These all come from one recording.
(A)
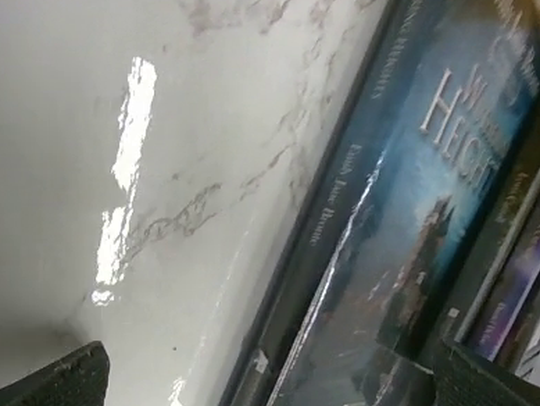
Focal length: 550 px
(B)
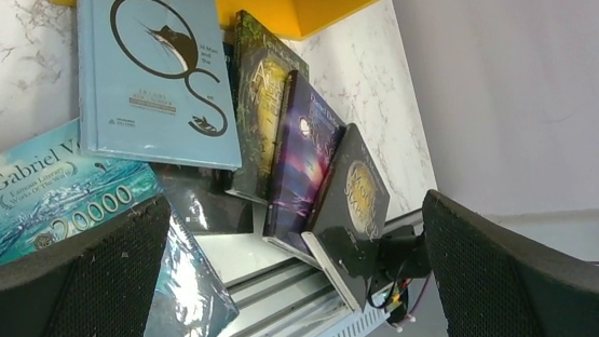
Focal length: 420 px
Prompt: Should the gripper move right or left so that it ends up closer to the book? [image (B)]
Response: left

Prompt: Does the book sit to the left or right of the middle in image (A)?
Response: right

